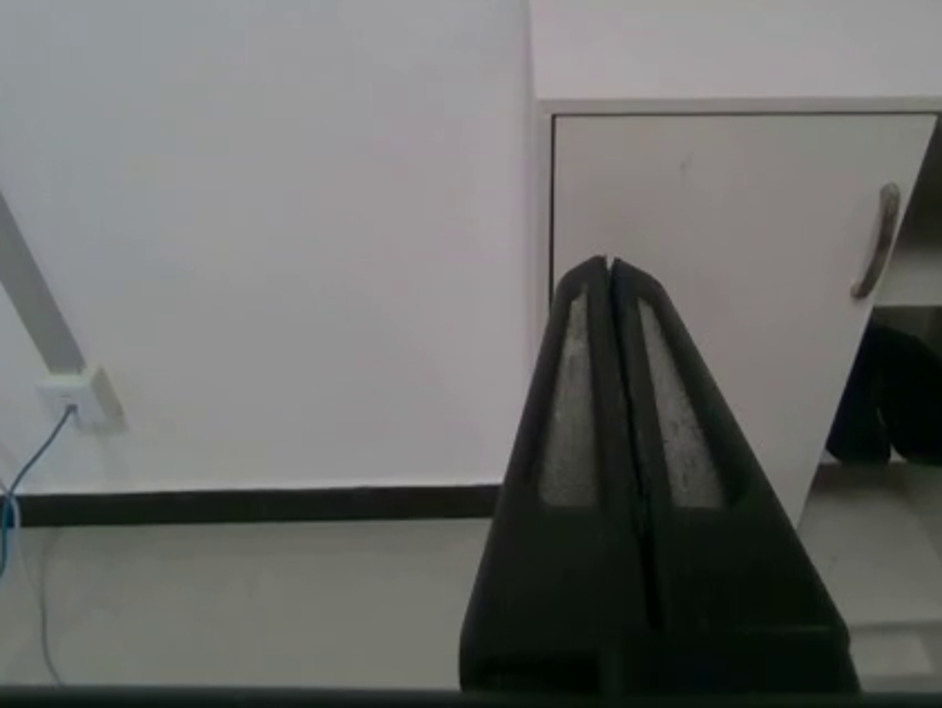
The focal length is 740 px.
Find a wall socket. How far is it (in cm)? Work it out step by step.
Location: (83, 391)
Edges: (49, 411), (115, 396)
Span in pixels = sqrt((115 - 49)^2 + (411 - 396)^2) = 68 px
True span ≈ 7.7 cm
Depth = focal length * true span / span in pixels = 740 * 7.7 / 68 = 83.8 cm
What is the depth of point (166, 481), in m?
0.96
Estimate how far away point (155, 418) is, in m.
0.89
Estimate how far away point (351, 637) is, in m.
0.90
